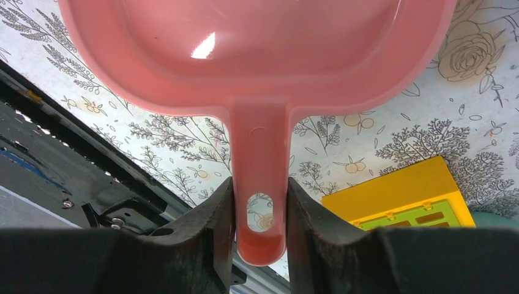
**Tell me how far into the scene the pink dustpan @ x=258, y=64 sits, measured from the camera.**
129 millimetres.

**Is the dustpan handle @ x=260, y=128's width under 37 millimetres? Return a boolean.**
true

